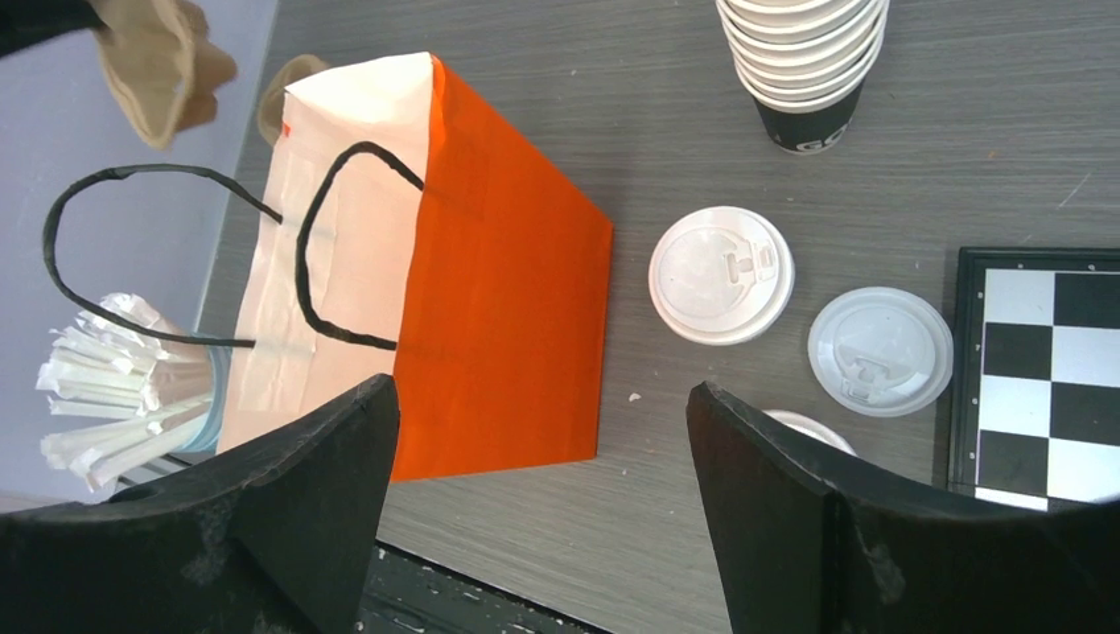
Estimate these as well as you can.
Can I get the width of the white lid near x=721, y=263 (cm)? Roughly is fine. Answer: About 9 cm.
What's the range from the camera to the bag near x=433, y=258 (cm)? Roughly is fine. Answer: About 28 cm.
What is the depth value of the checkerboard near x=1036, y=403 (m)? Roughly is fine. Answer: About 0.36 m.
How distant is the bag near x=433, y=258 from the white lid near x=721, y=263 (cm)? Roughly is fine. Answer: About 18 cm.
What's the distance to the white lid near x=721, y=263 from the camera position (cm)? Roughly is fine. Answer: About 36 cm.
